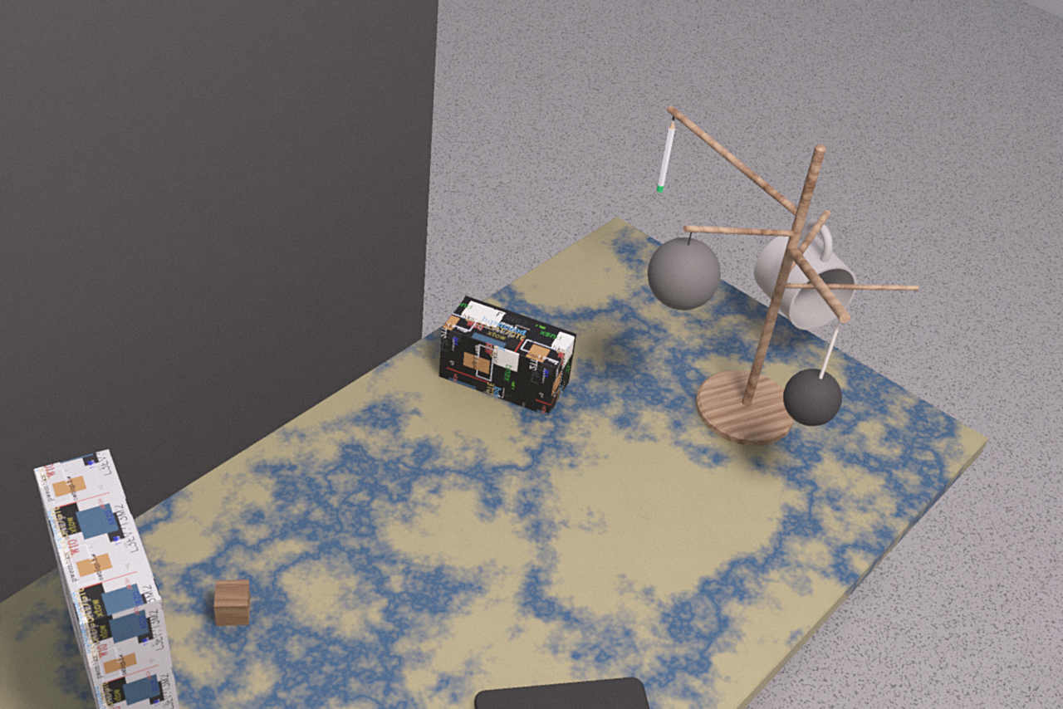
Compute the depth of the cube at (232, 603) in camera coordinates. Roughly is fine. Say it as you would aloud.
one hundred twenty centimetres

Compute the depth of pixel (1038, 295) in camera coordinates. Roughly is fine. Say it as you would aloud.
two hundred seventy-one centimetres

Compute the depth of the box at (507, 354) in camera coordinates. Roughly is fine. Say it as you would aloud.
one hundred forty-three centimetres

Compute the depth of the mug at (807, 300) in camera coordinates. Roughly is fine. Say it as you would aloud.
one hundred fifty-four centimetres

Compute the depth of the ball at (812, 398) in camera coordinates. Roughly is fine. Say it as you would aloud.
one hundred twenty-five centimetres

